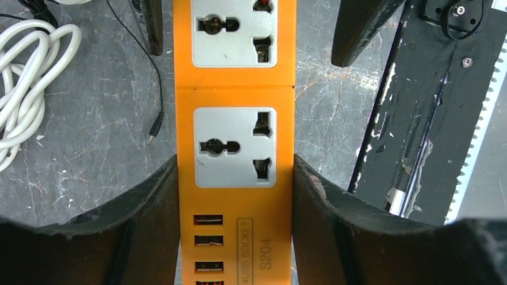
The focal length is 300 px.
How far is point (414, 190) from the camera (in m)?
0.33
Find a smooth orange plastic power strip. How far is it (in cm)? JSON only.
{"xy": [253, 252], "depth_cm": 12.6}
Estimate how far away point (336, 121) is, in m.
0.32
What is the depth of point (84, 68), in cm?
29.5
